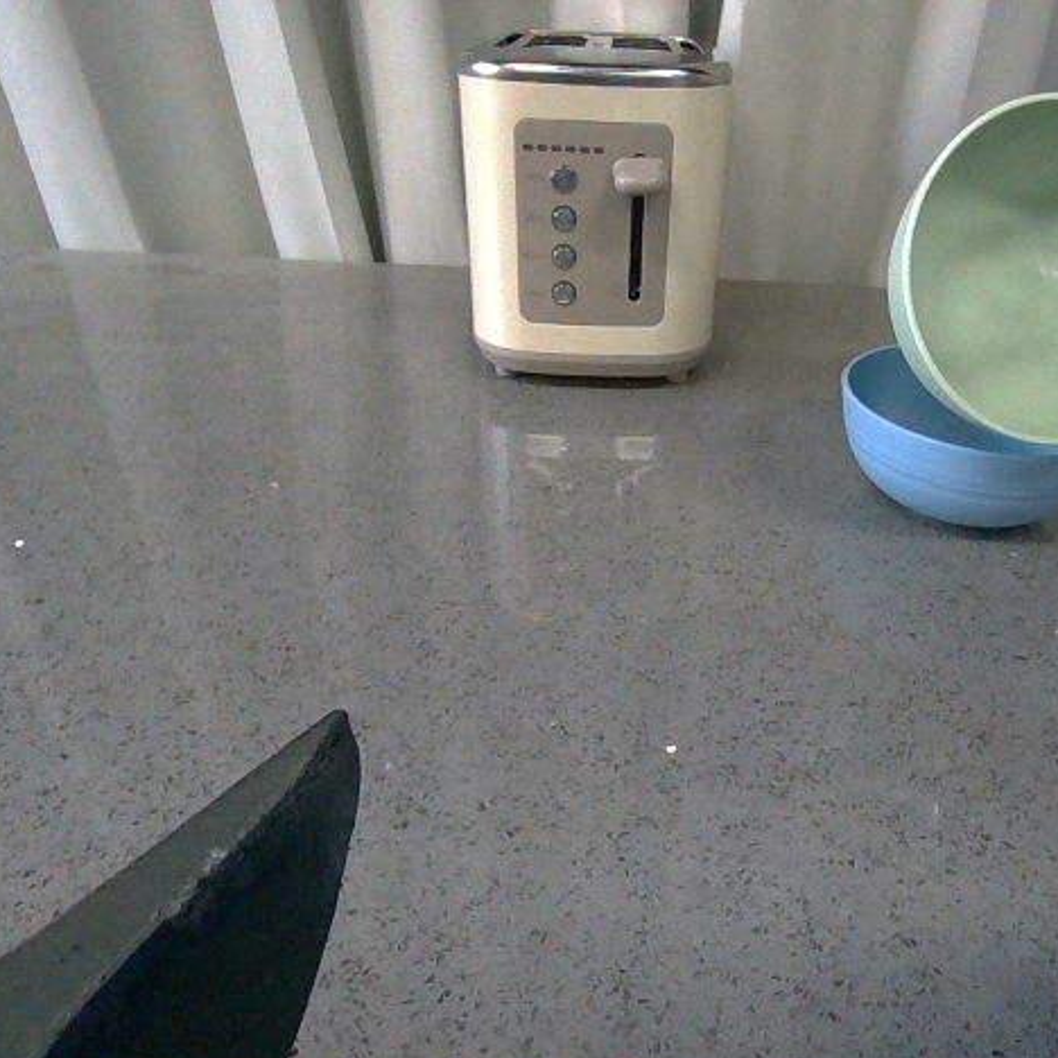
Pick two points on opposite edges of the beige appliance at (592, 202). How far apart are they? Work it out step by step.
Physical size: about 14.3 cm
Edge pixels: (466, 198), (719, 208)
Size in pixels = sqrt((719 - 466)^2 + (208 - 198)^2) = 253 px
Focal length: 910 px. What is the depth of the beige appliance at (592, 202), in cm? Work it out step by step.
Distance from the camera = focal length * physical size / size in pixels = 910 * 14.3 / 253 = 51.4 cm
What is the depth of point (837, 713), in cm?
32.5
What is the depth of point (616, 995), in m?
0.23
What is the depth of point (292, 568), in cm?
38.9
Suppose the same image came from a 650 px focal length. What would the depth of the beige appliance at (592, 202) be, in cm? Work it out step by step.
Distance from the camera = focal length * physical size / size in pixels = 650 * 14.3 / 253 = 36.7 cm
